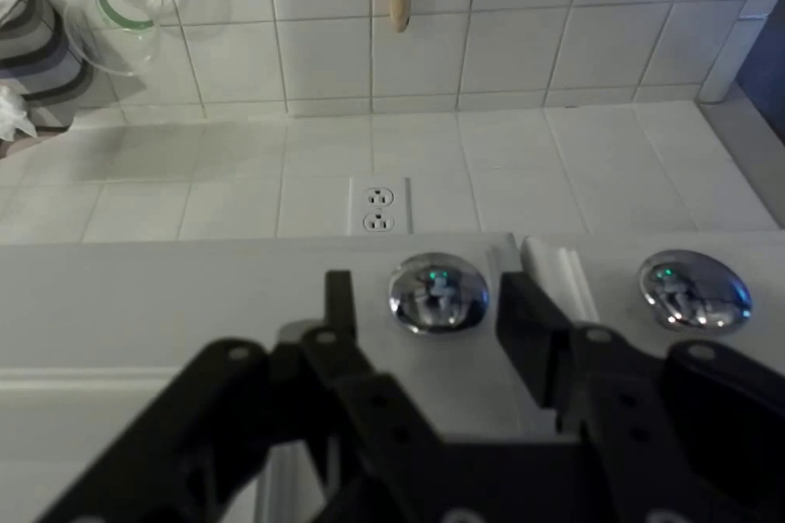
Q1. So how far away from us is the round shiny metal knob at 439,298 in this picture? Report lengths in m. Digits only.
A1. 0.183

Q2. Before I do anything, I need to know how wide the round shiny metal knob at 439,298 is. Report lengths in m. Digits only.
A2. 0.032

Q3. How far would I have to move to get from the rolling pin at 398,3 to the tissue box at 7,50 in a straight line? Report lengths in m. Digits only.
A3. 0.409

